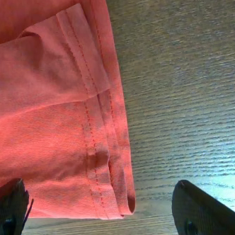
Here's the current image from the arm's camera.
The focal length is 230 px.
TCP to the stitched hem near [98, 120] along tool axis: 5.8 cm
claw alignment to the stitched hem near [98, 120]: 0.1 cm left, 0.2 cm up
